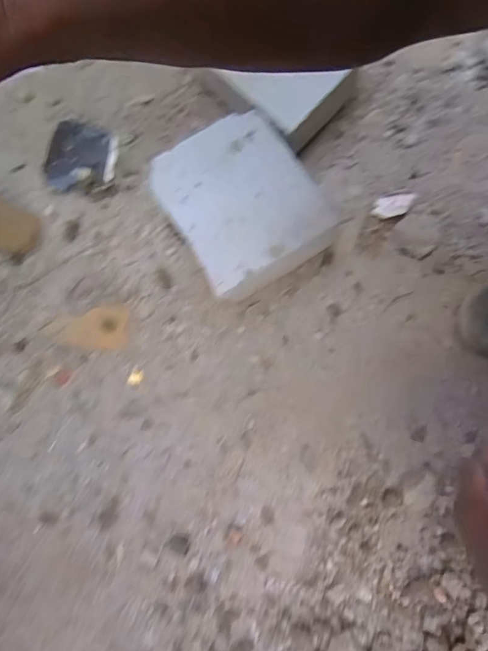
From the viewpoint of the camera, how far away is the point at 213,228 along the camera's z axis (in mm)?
480

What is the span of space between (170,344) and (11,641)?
1.179 ft

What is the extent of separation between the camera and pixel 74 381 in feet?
1.710

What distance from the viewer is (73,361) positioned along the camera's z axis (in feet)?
1.720

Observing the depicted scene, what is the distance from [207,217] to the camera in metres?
0.482

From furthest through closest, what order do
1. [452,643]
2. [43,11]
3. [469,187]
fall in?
[469,187] > [452,643] > [43,11]

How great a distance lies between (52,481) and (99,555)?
102mm

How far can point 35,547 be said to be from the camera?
1.566 feet

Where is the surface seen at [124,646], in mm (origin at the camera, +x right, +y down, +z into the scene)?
(-131, 352, 460)

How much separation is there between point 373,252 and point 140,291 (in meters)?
0.311

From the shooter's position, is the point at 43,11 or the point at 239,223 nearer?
the point at 43,11

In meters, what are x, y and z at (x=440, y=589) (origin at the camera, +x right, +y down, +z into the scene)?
(0.222, 0.298, 0.467)

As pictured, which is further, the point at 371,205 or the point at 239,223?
the point at 371,205

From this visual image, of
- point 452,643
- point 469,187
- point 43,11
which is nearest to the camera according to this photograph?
point 43,11

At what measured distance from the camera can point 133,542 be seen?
486 mm

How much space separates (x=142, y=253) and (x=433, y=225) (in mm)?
387

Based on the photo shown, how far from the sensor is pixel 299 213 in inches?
18.93

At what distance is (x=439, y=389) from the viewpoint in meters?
0.509

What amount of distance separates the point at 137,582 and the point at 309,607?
0.199 meters

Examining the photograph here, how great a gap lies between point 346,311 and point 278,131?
0.238 m

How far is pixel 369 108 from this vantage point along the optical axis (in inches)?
23.18

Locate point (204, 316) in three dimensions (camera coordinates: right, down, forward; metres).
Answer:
(-0.051, -0.011, 0.526)

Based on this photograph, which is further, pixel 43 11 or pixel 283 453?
pixel 283 453
